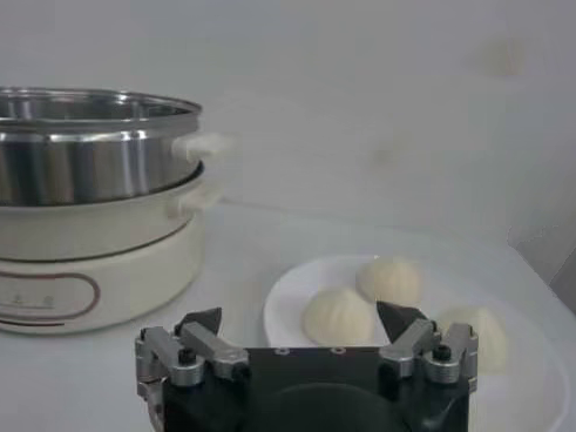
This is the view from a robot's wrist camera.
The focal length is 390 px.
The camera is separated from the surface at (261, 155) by 748 millimetres.
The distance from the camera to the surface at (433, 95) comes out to 654 millimetres.
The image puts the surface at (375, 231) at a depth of 746 millimetres.
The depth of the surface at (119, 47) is 756 millimetres.
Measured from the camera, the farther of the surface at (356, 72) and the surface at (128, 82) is the surface at (128, 82).
